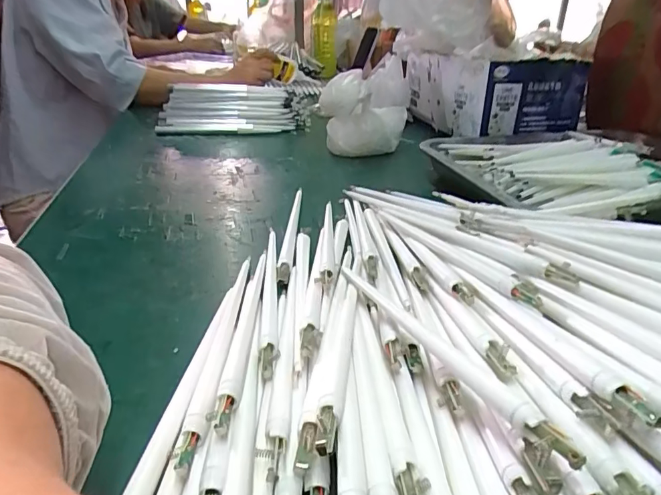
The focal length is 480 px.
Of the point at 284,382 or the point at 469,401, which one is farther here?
the point at 284,382

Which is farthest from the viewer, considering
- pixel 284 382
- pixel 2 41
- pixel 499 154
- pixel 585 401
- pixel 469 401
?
pixel 2 41

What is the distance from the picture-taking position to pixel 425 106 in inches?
32.95

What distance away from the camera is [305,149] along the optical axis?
741mm

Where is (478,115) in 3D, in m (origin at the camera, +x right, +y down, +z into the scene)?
(0.211, -0.188, 0.680)

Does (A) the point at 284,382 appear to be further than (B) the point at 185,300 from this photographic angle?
No

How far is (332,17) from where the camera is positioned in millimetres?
1539

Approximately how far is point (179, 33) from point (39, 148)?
167.7 cm

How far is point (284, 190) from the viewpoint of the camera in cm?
54.7

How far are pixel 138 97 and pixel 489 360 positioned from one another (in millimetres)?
937

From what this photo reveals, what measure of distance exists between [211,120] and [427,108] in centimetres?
36.8

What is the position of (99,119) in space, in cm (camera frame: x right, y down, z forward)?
(-48.2, -26.7, 99.7)

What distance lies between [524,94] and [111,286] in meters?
0.583

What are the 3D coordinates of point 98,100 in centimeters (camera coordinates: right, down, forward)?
(-46.6, -29.7, 96.1)

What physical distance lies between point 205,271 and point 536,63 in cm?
53.1

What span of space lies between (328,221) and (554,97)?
431mm

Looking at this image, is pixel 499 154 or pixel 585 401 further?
pixel 499 154

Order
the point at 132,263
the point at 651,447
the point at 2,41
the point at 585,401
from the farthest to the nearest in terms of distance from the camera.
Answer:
1. the point at 2,41
2. the point at 132,263
3. the point at 585,401
4. the point at 651,447

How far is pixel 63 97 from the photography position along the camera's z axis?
994 millimetres

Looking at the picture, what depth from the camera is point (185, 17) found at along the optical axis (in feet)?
7.361

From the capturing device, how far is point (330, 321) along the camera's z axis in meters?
0.291

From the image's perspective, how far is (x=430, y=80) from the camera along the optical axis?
0.789 m

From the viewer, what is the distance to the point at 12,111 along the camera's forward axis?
1.004m
